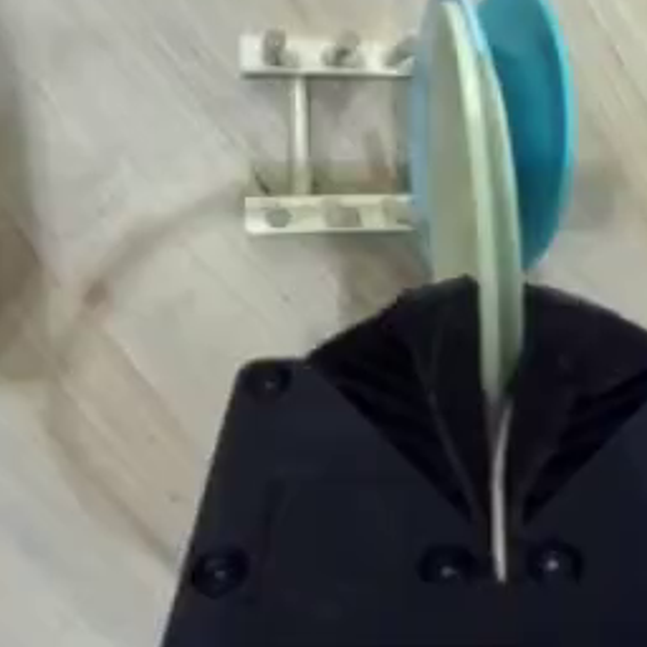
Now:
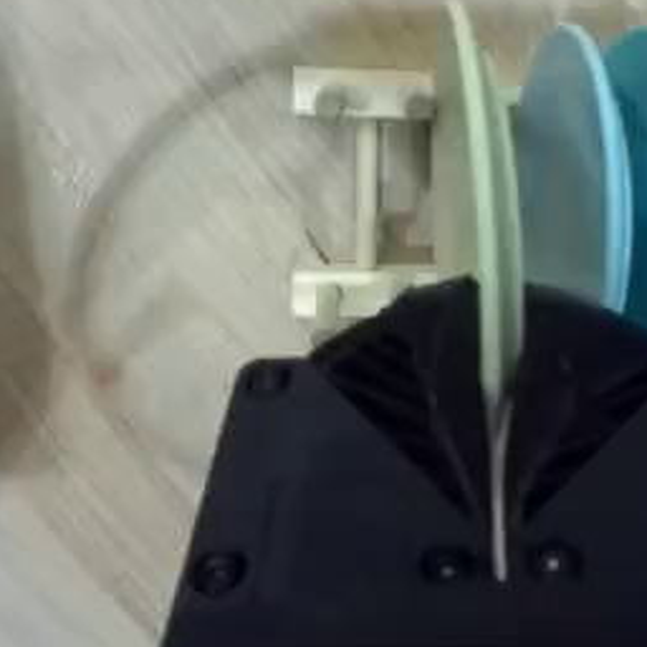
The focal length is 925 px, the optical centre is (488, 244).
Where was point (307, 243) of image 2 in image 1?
[252, 177]
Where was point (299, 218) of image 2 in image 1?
[244, 156]
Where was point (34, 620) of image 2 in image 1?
[30, 514]
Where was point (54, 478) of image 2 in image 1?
[48, 386]
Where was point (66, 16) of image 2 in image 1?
[58, 6]
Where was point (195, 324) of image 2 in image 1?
[164, 250]
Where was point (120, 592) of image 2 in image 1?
[107, 488]
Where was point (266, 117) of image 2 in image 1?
[216, 78]
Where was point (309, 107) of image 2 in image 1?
[254, 67]
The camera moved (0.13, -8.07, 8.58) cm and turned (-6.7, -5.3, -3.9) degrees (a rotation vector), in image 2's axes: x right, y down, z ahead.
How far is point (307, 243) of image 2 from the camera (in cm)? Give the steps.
Match in image 1: (252, 177)
Lens distortion: small
Without the rotation = (252, 177) rotated by (6.7, 5.3, 3.9) degrees = (347, 56)
Disparity in y = 56 - 243 = -187 px
Pixels from centre = 56 - 244 = -188 px
Depth = (focal length * move down - pixels from centre * move ahead) / disparity = (925 * (-8.07) - (-188) * 8.58) / (-187) = (-7464.75 - (-1613.04)) / (-187) = -5851.71 / (-187) = 31.3 cm
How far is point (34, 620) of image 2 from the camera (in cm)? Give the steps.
Match in image 1: (30, 514)
Lens distortion: small
Without the rotation = (30, 514) rotated by (6.7, 5.3, 3.9) degrees = (129, 365)
Disparity in y = 365 - 620 = -255 px
Pixels from centre = 365 - 244 = 121 px
Depth = (focal length * move down - pixels from centre * move ahead) / disparity = (925 * (-8.07) - 121 * 8.58) / (-255) = (-7464.75 - 1038.18) / (-255) = -8502.93 / (-255) = 33.3 cm
